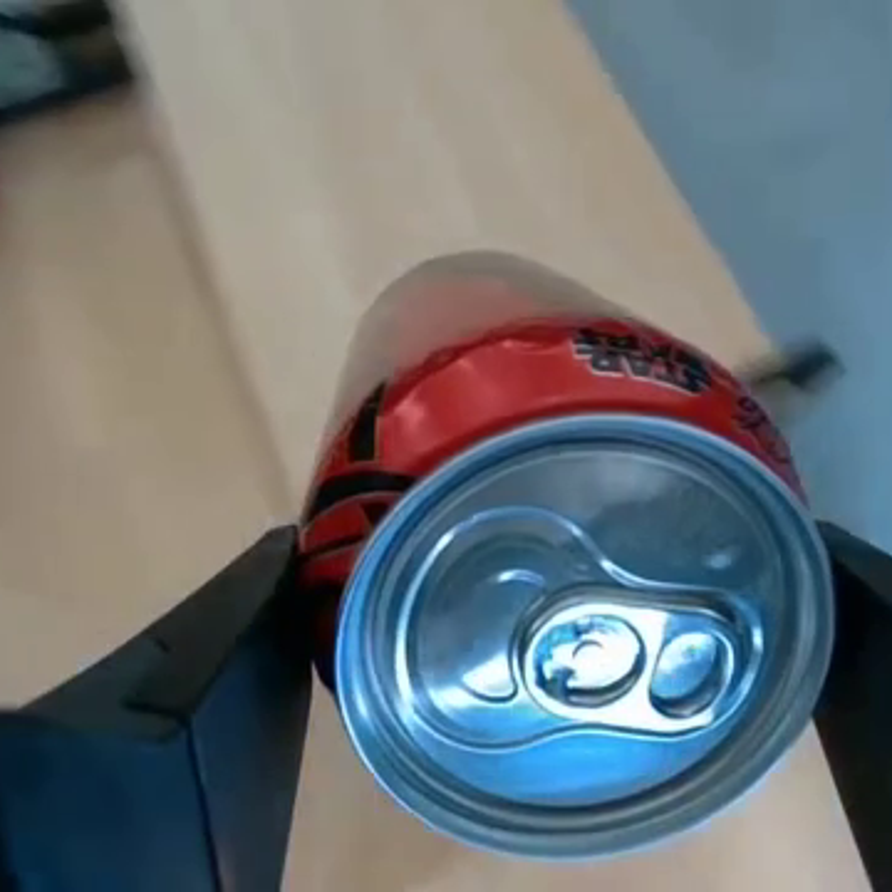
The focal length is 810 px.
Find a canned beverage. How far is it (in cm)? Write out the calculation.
Location: (563, 568)
Edge pixels: (489, 846), (643, 323)
Span in pixels = √((643 - 489)² + (846 - 323)²) = 545 px
Physical span ≈ 6.1 cm
Depth = focal length × physical span / span in pixels = 810 × 6.1 / 545 = 9.1 cm
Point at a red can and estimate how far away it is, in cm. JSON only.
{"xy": [491, 348], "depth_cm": 9.1}
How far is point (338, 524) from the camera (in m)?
0.090
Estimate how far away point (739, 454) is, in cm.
8.3
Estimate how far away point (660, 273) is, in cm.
33.6
